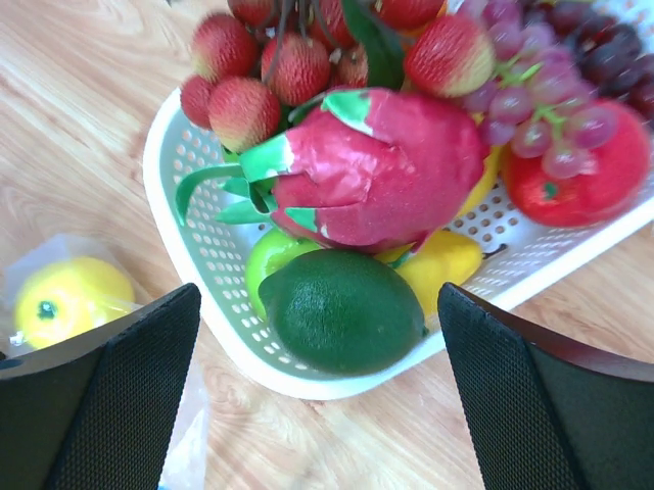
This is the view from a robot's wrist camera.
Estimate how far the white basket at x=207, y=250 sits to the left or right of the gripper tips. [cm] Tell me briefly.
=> Should be 8.0 cm left.
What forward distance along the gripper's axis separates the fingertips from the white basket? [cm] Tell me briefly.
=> Close to 9.6 cm.
